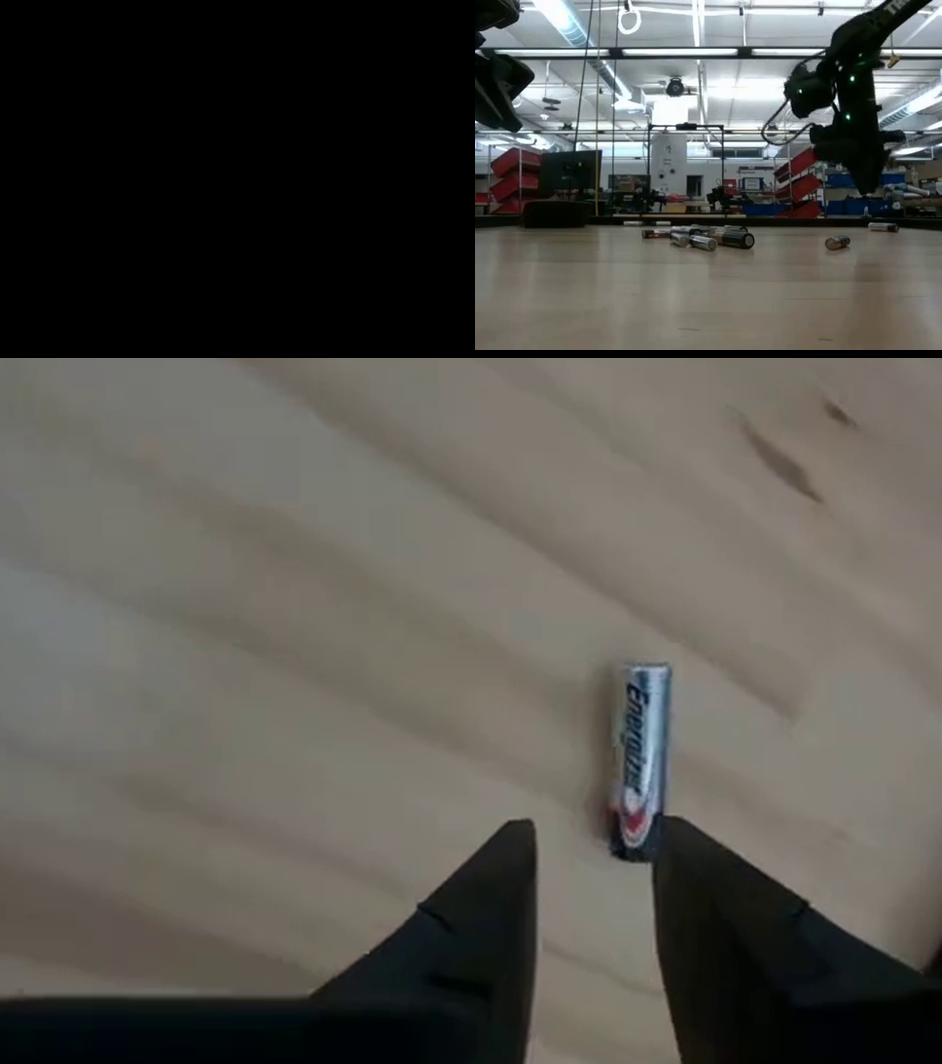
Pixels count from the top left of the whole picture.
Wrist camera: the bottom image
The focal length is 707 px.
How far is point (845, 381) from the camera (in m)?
0.177
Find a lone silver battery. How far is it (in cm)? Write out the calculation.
Position in the image: (636, 756)
Edges: (634, 862), (643, 663)
Size in the image = sqrt((643 - 634)^2 + (862 - 663)^2) = 199 px
Actual size ≈ 5.2 cm
Depth = focal length * actual size / size in the image = 707 * 5.2 / 199 = 18.5 cm
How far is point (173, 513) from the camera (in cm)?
14.5
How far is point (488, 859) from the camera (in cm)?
8.7
